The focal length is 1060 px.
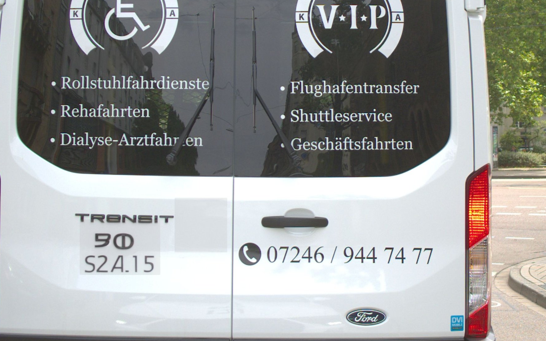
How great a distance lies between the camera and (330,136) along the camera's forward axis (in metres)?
3.85

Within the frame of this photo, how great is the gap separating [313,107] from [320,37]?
26 cm

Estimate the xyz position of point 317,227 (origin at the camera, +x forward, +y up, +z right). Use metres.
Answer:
(3.76, -0.20, 0.16)

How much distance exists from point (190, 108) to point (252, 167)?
11.9 inches

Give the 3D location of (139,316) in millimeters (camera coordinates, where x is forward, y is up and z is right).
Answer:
(3749, -513, -469)

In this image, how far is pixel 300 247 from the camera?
12.3 ft

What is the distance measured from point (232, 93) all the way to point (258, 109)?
0.12 m

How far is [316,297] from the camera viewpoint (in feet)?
12.3

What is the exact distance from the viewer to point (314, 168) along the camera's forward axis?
3781mm

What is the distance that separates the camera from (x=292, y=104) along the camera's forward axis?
12.1 feet

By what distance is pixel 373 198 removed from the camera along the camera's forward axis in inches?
150

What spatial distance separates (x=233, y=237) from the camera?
373cm

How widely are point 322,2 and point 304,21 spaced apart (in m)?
0.10

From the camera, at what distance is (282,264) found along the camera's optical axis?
3.77m

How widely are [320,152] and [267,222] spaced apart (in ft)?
1.03

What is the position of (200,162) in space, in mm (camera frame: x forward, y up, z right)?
(3778, 28, -257)

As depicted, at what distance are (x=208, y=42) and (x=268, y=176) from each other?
0.52 m

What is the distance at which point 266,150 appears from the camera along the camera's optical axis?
12.2ft
